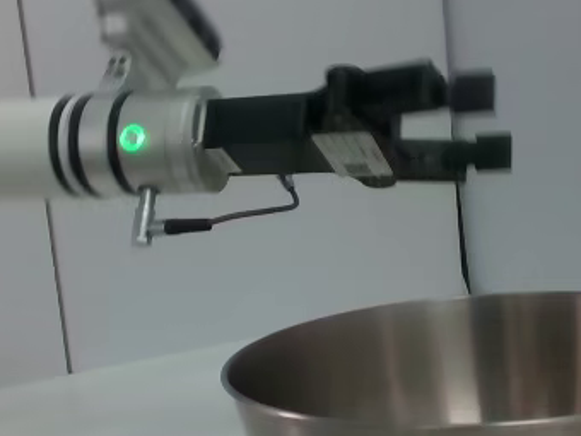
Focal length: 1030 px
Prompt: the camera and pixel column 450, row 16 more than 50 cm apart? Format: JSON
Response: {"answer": true}

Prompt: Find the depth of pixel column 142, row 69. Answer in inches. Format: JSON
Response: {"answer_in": 22.2}

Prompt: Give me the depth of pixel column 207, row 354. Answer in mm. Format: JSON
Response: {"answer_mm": 898}

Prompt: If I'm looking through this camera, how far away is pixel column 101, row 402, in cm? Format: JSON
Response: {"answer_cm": 77.1}

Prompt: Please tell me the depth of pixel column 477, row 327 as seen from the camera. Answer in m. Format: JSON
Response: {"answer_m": 0.527}

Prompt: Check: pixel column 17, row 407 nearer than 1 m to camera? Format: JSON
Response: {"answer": true}

